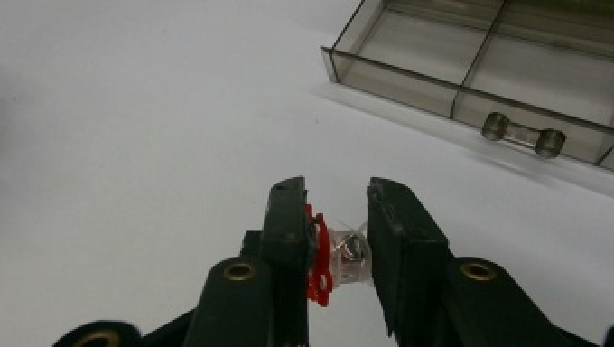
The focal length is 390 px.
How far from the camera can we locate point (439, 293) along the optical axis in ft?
0.238

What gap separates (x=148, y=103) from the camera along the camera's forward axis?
0.278 m

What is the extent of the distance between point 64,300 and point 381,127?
0.673 ft

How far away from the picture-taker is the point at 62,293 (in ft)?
0.721

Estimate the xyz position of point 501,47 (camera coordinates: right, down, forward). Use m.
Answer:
(0.113, -0.073, 0.230)

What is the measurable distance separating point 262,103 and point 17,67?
240 mm

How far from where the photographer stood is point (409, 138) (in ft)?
0.716

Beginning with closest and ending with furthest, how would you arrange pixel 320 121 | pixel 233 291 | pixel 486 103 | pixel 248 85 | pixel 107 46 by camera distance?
pixel 233 291 → pixel 486 103 → pixel 320 121 → pixel 248 85 → pixel 107 46

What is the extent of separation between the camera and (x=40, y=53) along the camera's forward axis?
1.110 ft

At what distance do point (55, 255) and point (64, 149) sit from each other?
0.081 m

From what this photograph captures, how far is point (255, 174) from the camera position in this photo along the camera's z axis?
0.230 meters

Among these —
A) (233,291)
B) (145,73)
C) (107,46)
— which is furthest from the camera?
(107,46)

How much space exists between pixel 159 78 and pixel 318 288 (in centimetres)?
24.7

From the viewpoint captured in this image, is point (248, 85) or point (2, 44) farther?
point (2, 44)

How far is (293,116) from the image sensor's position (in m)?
0.244

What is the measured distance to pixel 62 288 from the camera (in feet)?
0.726

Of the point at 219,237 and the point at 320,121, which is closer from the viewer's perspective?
the point at 219,237

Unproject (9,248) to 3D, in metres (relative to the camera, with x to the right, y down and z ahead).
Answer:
(-0.188, 0.048, 0.244)

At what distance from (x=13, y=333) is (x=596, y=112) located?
33.4 cm

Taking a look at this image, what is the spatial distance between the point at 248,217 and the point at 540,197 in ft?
0.484

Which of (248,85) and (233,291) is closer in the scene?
(233,291)

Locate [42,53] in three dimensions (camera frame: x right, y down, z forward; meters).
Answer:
(-0.228, -0.104, 0.338)

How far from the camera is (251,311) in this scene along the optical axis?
0.196 feet
